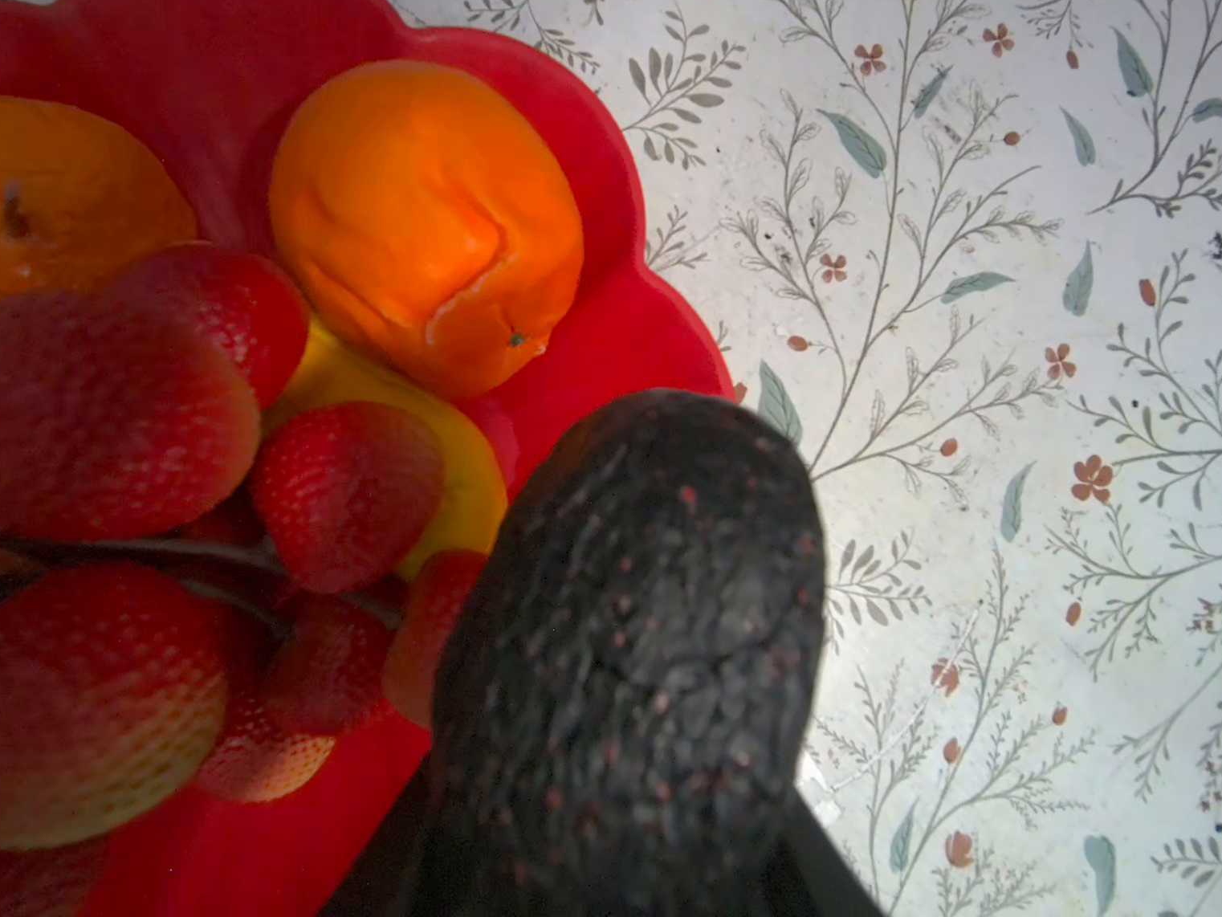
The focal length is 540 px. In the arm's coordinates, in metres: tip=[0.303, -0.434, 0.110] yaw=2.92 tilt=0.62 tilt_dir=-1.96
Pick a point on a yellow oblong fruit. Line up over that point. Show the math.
Yellow oblong fruit: pixel (464, 470)
Where the gripper would land: (555, 636)
Gap right in the picture ≈ -0.026 m
Gap up in the picture ≈ 0.048 m
Picture right, in the arm's axes = (cos(yaw), sin(yaw)) = (cos(2.92), sin(2.92)) = (-0.976, 0.220)
Picture up, in the arm's axes = (-sin(yaw), cos(yaw)) = (-0.220, -0.976)
Move = gap right * picture right + gap up * picture up = -0.026 * (-0.976, 0.220) + 0.048 * (-0.220, -0.976) = (0.015, -0.053) m
New position = tip + move = (0.303, -0.434) + (0.015, -0.053) = (0.318, -0.487) m
Length of the move = sqrt(0.015^2 + (-0.053)^2) = 0.055 m
Already lined up (within 0.02 m)? 0.055 >= 0.02, so no
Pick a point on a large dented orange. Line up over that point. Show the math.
Large dented orange: pixel (421, 221)
Where the gripper would land: (555, 636)
Gap right in the picture ≈ -0.034 m
Gap up in the picture ≈ 0.097 m
Picture right, in the arm's axes = (cos(yaw), sin(yaw)) = (cos(2.92), sin(2.92)) = (-0.976, 0.220)
Picture up, in the arm's axes = (-sin(yaw), cos(yaw)) = (-0.220, -0.976)
Move = gap right * picture right + gap up * picture up = -0.034 * (-0.976, 0.220) + 0.097 * (-0.220, -0.976) = (0.012, -0.102) m
New position = tip + move = (0.303, -0.434) + (0.012, -0.102) = (0.315, -0.536) m
Length of the move = sqrt(0.012^2 + (-0.102)^2) = 0.103 m
Already lined up (within 0.02 m)? 0.103 >= 0.02, so no
